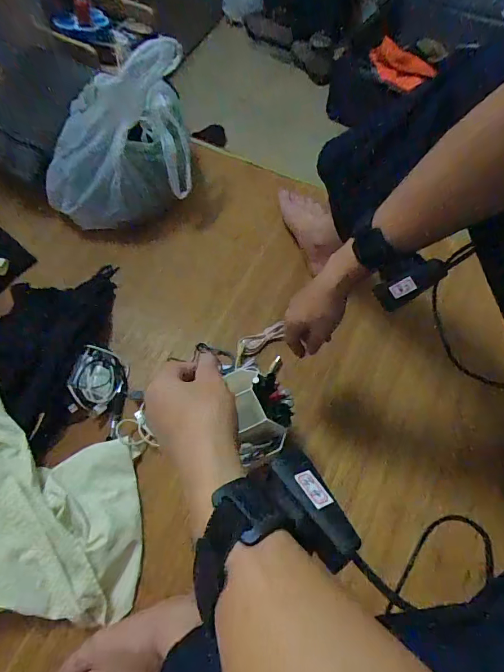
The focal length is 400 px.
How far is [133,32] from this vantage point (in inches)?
37.06

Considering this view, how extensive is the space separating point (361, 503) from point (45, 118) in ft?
2.838

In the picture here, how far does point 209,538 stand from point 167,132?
678 millimetres

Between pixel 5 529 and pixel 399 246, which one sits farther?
pixel 5 529

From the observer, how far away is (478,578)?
53.7 cm

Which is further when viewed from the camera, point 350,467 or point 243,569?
point 350,467

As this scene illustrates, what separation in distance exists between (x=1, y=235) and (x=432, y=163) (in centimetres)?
75.7

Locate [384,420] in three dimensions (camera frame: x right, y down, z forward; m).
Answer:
(0.227, 0.145, 0.675)

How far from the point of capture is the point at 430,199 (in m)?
0.365

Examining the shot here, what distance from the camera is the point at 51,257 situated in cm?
78.0

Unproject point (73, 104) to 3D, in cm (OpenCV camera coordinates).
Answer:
(-31.2, -40.4, 68.9)

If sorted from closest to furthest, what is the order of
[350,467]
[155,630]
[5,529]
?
[155,630] → [5,529] → [350,467]

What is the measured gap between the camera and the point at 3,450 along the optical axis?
23.02 inches

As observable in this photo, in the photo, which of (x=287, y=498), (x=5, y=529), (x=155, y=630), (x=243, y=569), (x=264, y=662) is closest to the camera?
(x=264, y=662)

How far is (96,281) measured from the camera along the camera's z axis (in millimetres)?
747

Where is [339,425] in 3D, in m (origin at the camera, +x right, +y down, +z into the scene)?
(0.149, 0.153, 0.672)

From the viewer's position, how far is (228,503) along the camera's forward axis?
0.206m

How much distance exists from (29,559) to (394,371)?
62.0 cm

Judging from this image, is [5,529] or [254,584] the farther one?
[5,529]

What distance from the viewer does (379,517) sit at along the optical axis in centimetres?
60.6

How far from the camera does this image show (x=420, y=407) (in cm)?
67.6

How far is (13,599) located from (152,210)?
0.658 meters

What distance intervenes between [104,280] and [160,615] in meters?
0.550
